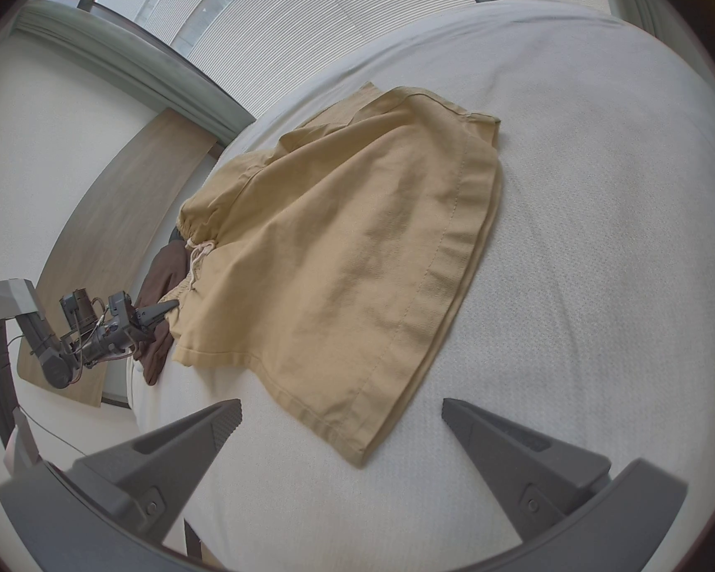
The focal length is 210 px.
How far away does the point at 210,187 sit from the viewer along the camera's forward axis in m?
0.257

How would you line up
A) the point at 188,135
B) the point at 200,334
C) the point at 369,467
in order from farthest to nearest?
the point at 188,135 → the point at 200,334 → the point at 369,467

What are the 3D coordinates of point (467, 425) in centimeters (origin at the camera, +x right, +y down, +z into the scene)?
(4.2, 5.1, 6.7)

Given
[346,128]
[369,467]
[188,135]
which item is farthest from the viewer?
[188,135]

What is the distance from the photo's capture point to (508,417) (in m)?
0.068

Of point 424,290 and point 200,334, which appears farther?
point 200,334

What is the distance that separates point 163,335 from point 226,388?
0.934ft

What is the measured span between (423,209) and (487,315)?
7.5 centimetres

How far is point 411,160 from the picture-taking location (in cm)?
13.9

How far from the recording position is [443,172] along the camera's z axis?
0.415ft

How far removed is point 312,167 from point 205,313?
0.158m

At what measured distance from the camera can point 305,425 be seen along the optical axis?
0.373 ft

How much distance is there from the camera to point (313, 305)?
0.145m

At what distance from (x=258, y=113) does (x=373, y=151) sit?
1.345 m

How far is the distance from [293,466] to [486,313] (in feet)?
0.457

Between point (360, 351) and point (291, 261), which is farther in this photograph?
point (291, 261)

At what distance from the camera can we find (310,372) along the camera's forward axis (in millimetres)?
129

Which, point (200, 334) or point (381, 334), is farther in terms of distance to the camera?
point (200, 334)

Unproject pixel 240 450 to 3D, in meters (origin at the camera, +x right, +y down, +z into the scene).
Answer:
(-0.091, 0.130, 0.129)

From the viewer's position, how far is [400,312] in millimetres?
114

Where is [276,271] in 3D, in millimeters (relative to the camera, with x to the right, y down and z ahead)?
(-63, -12, 161)

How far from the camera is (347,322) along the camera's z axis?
0.424ft

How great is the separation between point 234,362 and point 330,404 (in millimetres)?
98
